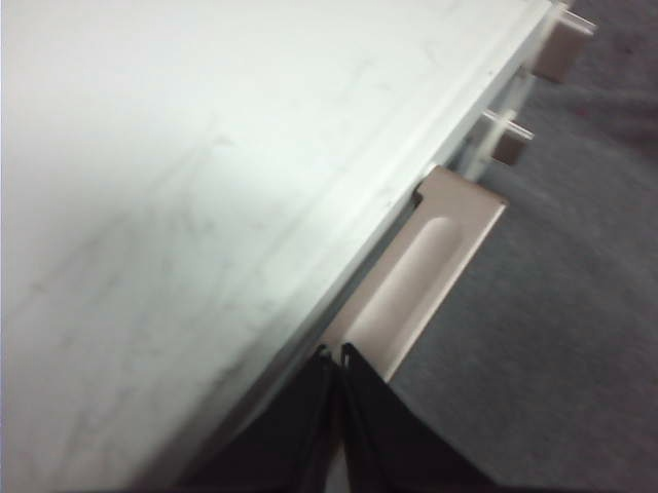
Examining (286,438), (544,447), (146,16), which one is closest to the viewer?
(286,438)

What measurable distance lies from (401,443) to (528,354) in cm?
26.8

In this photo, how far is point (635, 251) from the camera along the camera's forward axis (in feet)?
1.11

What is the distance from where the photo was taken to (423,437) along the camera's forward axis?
7.8 centimetres

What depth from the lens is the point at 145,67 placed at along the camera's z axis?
0.16 metres

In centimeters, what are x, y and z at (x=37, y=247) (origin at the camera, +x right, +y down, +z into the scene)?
(-8.4, 0.0, 13.2)

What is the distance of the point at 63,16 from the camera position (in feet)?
0.57

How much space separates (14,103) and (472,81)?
0.15 metres

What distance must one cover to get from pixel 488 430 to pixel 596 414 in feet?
0.23

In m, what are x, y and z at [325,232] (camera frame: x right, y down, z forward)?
(-0.003, -0.004, 0.130)

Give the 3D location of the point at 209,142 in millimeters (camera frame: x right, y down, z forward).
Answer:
(-39, -32, 145)

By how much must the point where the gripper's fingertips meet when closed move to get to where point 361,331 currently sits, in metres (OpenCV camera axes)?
(0.006, -0.006, 0.006)

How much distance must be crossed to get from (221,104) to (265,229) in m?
0.05

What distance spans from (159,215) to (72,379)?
0.05 meters

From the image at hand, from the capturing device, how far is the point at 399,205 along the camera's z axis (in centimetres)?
14.1

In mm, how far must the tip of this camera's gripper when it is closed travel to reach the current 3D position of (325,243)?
31

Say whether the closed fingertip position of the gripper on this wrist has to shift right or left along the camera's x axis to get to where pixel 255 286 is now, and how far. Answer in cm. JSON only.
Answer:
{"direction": "left", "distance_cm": 2.3}

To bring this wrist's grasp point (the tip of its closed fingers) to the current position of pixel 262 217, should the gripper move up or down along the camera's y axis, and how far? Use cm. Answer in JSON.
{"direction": "up", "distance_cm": 3.8}

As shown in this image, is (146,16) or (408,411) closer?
(408,411)

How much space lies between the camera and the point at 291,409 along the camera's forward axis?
8.7 centimetres

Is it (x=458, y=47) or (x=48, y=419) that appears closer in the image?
(x=48, y=419)

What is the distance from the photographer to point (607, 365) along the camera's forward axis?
307 millimetres

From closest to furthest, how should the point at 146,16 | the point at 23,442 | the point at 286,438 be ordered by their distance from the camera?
1. the point at 286,438
2. the point at 23,442
3. the point at 146,16

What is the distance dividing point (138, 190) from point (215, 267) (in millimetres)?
36

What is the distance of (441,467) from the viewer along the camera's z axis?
2.74 inches

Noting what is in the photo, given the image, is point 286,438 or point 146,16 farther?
point 146,16

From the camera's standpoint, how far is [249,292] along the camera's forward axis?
124 mm
